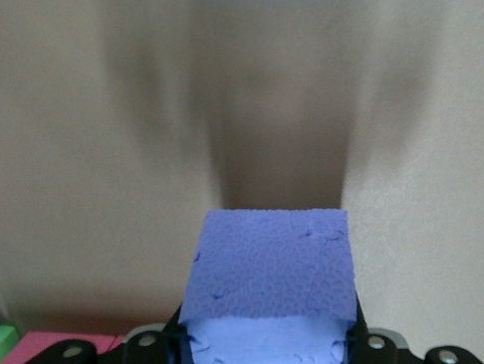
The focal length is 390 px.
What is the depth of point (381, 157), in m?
0.185
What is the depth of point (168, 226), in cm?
20.9
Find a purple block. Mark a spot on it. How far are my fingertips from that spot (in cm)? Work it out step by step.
Where the fingertips would meet: at (273, 319), depth ≈ 16.4 cm
Purple block: at (265, 263), depth ≈ 13.6 cm
Forward = object depth − fingertip depth = 13.6 − 16.4 = -2.8 cm
Right of the fingertips ≈ -0.1 cm
Down from the fingertips ≈ -3.0 cm
Distance = √(forward² + right² + down²) = √((-2.8)² + (-0.1)² + (-3.0)²) = 4.1 cm
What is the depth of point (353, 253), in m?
0.206
